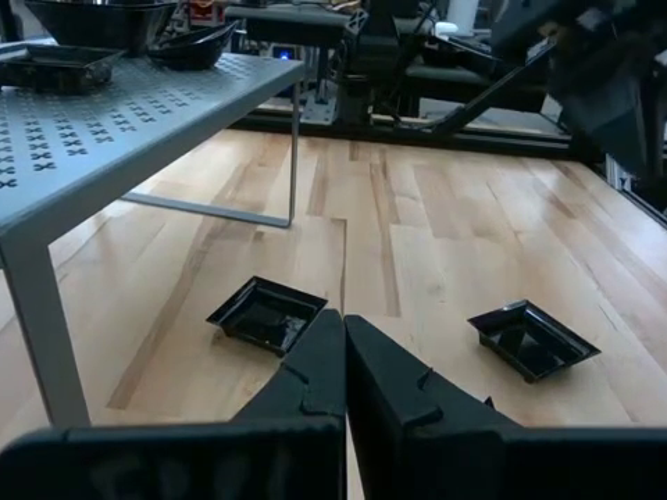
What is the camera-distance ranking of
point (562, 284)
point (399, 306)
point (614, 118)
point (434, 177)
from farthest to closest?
point (434, 177)
point (562, 284)
point (399, 306)
point (614, 118)

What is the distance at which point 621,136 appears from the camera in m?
0.295

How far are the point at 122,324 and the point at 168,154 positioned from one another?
0.176m

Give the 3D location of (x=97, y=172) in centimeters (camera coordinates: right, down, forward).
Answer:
(-7.9, -2.6, 14.6)

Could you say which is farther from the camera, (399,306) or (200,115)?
(399,306)

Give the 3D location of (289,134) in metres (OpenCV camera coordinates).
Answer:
(-0.075, -0.195, 0.755)

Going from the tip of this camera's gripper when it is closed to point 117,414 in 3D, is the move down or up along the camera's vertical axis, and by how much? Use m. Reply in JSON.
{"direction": "down", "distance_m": 0.074}

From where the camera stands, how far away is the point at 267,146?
681 mm

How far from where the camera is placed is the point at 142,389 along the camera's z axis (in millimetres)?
264

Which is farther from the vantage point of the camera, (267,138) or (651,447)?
(267,138)

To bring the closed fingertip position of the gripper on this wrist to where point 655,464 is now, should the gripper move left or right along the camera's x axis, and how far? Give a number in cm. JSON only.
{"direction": "right", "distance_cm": 2.3}

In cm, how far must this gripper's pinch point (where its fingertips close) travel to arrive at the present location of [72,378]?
10.6

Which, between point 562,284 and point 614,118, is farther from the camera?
point 562,284

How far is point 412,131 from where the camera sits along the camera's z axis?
2.551 feet

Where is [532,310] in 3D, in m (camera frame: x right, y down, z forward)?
(0.150, 0.046, 0.347)

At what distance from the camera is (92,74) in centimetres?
23.4

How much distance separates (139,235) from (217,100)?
230 mm

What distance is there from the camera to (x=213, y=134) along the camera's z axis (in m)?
0.225

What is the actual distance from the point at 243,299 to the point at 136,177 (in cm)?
17.6

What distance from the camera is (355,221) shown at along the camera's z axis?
0.491m

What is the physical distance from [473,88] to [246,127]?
2.166ft

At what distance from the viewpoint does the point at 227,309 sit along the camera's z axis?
1.047 ft

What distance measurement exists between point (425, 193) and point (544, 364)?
0.314 meters

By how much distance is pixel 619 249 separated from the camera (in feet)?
1.611

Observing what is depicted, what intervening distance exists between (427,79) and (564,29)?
2.899ft

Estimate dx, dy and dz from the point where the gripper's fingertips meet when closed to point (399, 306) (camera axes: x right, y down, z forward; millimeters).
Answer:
(48, 25, 253)

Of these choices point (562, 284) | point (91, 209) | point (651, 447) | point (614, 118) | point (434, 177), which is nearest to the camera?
point (651, 447)
